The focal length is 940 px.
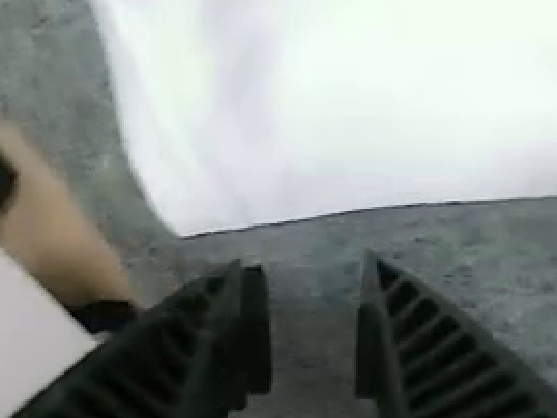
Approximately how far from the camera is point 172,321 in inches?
4.78

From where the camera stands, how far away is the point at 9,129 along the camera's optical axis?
0.668ft

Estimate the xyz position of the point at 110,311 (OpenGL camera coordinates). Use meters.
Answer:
(-0.039, -0.024, -0.224)

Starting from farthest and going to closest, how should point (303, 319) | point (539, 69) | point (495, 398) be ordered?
point (303, 319) → point (539, 69) → point (495, 398)

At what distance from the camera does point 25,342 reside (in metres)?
0.182

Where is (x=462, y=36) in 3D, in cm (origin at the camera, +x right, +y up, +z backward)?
(3.3, 3.1, -16.5)

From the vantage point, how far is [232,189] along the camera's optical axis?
0.196m

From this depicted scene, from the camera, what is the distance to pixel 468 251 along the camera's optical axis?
0.640 feet

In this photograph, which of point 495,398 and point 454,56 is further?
point 454,56

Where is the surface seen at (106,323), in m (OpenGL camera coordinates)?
(-0.040, -0.027, -0.222)

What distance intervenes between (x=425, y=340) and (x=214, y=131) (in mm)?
85

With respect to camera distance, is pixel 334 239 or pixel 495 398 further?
pixel 334 239

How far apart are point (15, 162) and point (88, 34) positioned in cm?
3.9

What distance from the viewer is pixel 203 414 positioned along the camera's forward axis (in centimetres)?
11.2

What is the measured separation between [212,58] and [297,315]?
67 millimetres

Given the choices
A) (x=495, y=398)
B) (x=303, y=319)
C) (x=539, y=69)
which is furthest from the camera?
(x=303, y=319)

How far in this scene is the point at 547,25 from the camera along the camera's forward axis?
0.528ft

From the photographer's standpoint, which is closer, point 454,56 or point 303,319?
point 454,56

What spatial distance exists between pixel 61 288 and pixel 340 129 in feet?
0.285

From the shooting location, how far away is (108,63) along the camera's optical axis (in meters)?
0.188

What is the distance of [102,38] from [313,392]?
0.326 feet

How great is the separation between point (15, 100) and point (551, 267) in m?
0.117

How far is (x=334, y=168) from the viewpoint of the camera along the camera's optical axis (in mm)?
187
